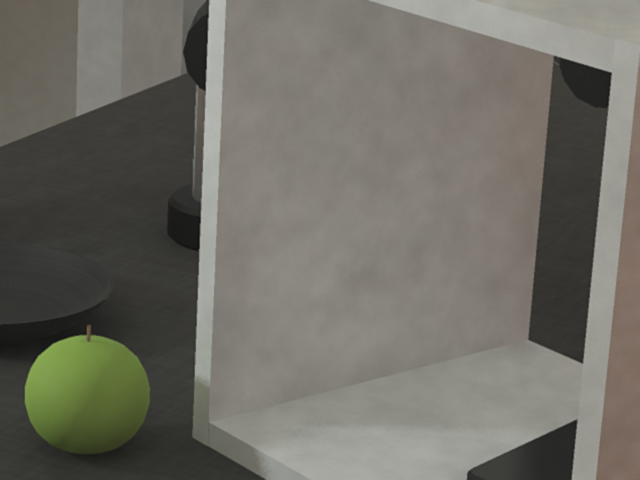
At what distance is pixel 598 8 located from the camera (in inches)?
43.86

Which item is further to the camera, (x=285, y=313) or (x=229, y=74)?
(x=285, y=313)

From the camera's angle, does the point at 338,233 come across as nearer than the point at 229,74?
No

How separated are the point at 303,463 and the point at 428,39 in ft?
0.956

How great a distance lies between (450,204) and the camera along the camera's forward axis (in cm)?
145.4

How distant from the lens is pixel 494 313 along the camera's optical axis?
4.963 ft

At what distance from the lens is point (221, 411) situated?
4.504ft

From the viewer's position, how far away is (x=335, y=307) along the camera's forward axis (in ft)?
4.633

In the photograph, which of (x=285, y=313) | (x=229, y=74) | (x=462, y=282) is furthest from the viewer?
(x=462, y=282)

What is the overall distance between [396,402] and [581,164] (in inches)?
27.22

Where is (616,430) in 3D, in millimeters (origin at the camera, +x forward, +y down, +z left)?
(1102, 98, -152)

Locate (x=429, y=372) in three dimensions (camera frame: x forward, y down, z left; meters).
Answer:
(1.472, 0.091, -0.075)

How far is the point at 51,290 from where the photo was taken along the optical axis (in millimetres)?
1605

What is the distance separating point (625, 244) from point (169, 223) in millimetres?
748

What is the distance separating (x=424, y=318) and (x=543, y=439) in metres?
0.155

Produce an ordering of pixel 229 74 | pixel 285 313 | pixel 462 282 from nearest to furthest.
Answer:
pixel 229 74, pixel 285 313, pixel 462 282

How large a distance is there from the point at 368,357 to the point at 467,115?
0.176 meters

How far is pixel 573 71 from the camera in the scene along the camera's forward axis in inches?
63.46

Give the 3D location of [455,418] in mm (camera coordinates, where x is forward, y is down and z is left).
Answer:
(1397, 116, -88)

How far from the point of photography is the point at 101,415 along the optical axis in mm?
1315

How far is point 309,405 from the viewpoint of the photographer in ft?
4.607

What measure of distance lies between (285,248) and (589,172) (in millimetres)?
719
